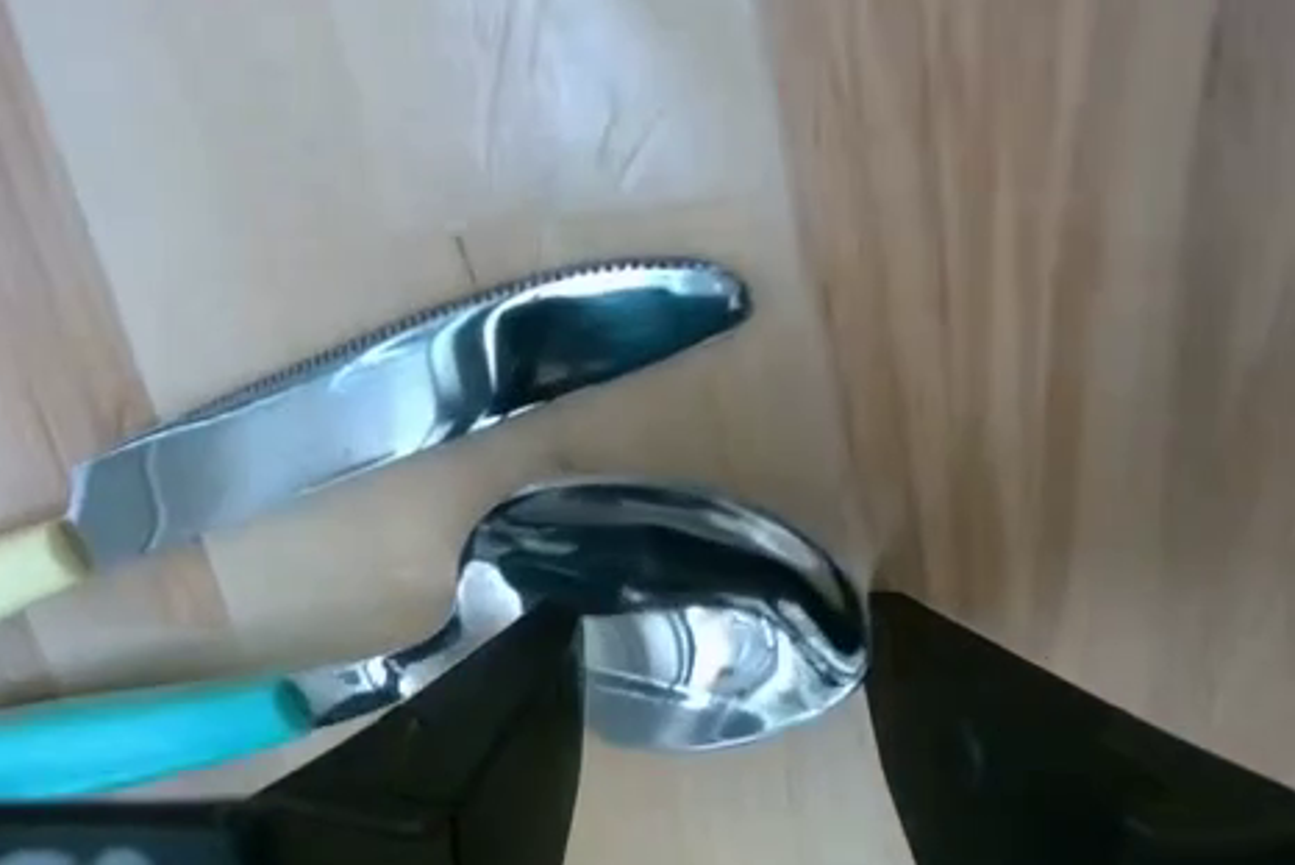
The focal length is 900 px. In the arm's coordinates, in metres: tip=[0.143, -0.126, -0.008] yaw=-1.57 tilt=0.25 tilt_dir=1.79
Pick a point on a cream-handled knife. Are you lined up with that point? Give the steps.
Cream-handled knife: pixel (409, 413)
Going straight down, the gripper lands at: (736, 629)
Gap right in the picture ≈ -0.044 m
Gap up in the picture ≈ 0.023 m
Picture right, in the arm's axes = (cos(yaw), sin(yaw)) = (cos(-1.57), sin(-1.57)) = (0.001, -1.000)
Picture up, in the arm's axes = (-sin(yaw), cos(yaw)) = (1.000, 0.001)
Move = gap right × picture right + gap up × picture up = -0.044 × (0.001, -1.000) + 0.023 × (1.000, 0.001) = (0.023, 0.044) m
Goal = tip + move = (0.143, -0.126) + (0.023, 0.044) = (0.166, -0.082) m
Distance to move = √(0.023² + 0.044²) = 0.050 m
Lined up (within 0.02 m)? 0.050 ≥ 0.02, so no
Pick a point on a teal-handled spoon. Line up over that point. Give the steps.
Teal-handled spoon: pixel (673, 596)
Going straight down, the gripper lands at: (736, 629)
Gap right in the picture ≈ -0.007 m
Gap up in the picture ≈ 0.003 m
Picture right, in the arm's axes = (cos(yaw), sin(yaw)) = (cos(-1.57), sin(-1.57)) = (0.001, -1.000)
Picture up, in the arm's axes = (-sin(yaw), cos(yaw)) = (1.000, 0.001)
Move = gap right × picture right + gap up × picture up = -0.007 × (0.001, -1.000) + 0.003 × (1.000, 0.001) = (0.003, 0.007) m
Goal = tip + move = (0.143, -0.126) + (0.003, 0.007) = (0.146, -0.119) m
Distance to move = √(0.003² + 0.007²) = 0.008 m
Already lined up (within 0.02 m)? 0.008 < 0.02, so yes
